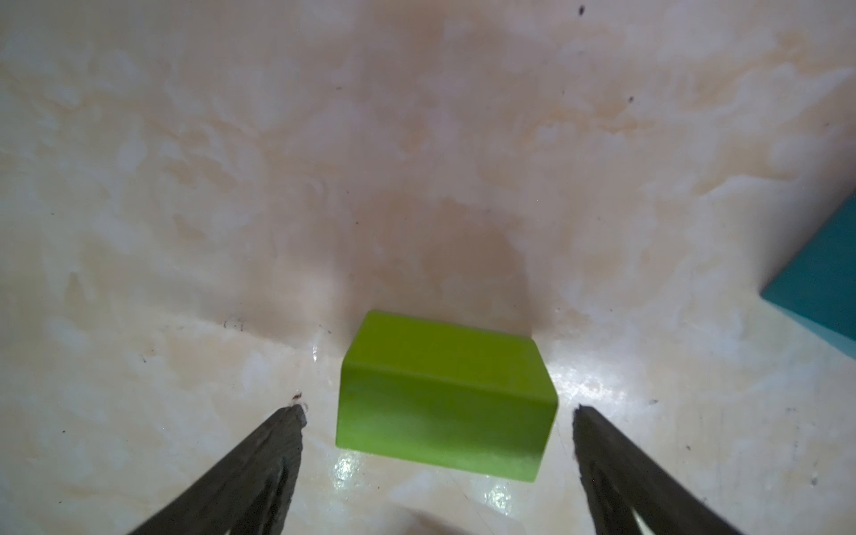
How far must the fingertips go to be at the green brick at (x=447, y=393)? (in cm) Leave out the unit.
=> 2.2
